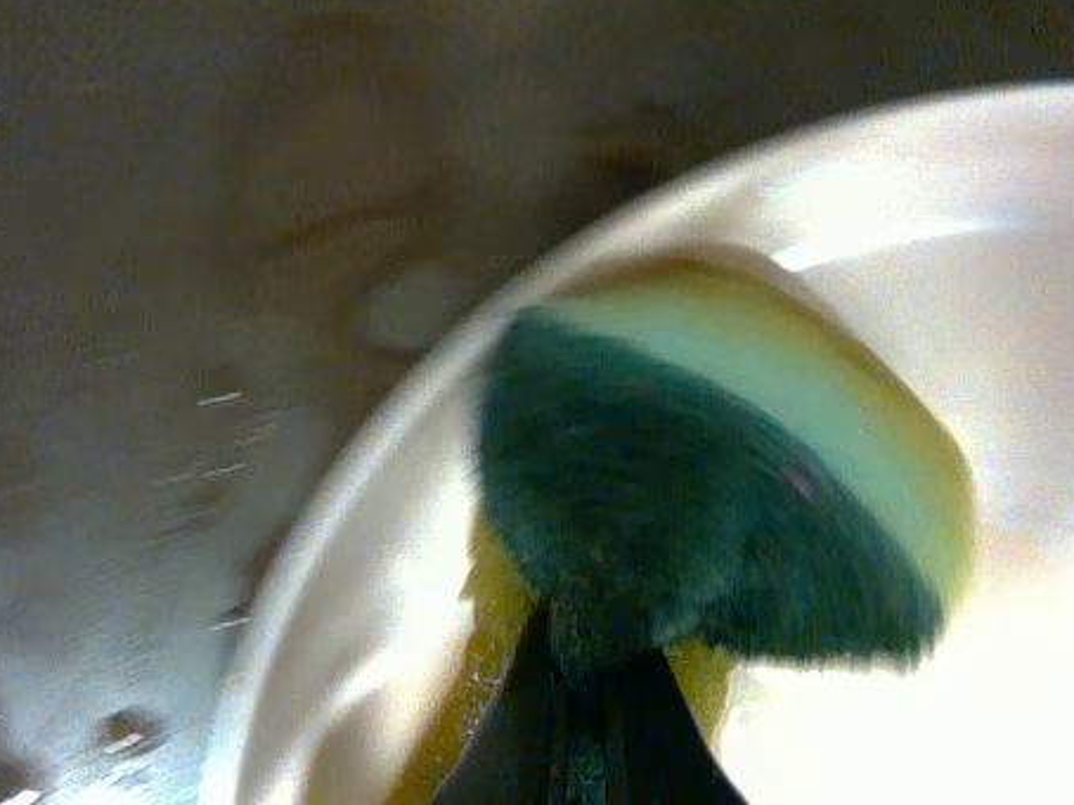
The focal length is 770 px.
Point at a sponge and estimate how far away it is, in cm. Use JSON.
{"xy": [727, 486], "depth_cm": 8.7}
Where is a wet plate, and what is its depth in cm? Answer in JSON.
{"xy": [1070, 240], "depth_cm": 9.2}
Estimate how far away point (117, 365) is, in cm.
9.7
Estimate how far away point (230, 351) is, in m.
0.098
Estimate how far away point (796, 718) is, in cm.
10.7
